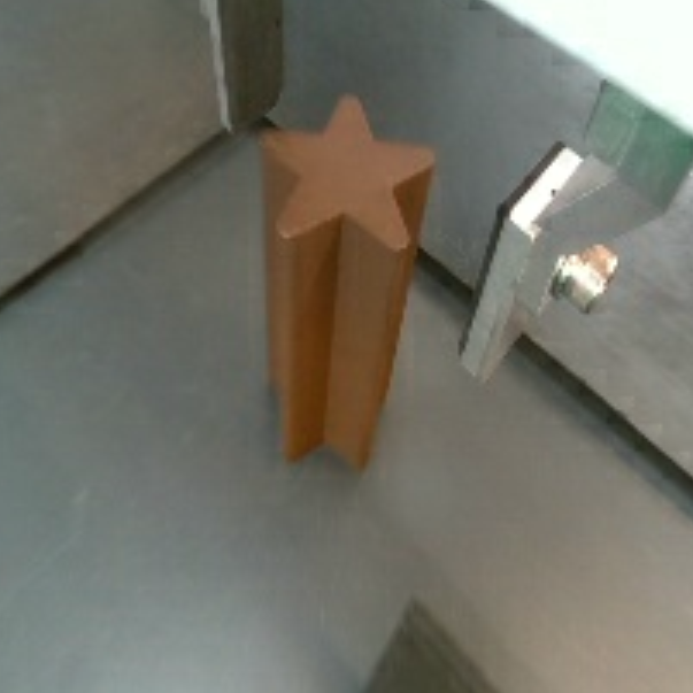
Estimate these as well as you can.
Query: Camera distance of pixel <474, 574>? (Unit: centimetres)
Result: 21.4 centimetres
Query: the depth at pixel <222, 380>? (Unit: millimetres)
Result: 242 millimetres
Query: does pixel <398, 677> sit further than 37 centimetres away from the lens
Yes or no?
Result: No
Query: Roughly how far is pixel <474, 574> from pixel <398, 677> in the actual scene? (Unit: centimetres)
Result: 5.6 centimetres
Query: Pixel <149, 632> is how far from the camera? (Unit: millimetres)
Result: 192 millimetres
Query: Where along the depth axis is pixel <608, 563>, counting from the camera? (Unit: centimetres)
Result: 22.1 centimetres
